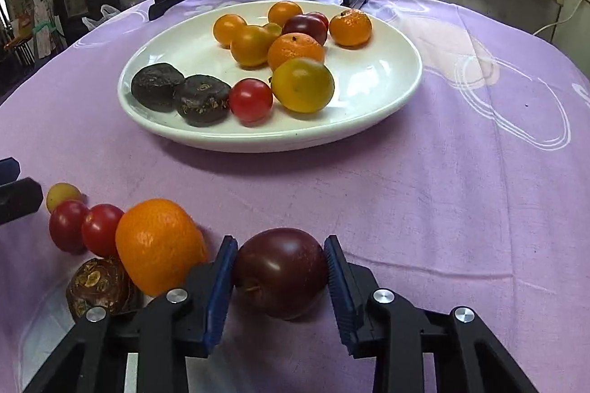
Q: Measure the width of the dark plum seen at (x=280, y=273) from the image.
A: approximately 1.4 inches
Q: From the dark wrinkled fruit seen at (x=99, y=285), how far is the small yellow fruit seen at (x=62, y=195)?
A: approximately 3.2 inches
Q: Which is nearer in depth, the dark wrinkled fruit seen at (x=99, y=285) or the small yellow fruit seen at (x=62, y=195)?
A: the dark wrinkled fruit
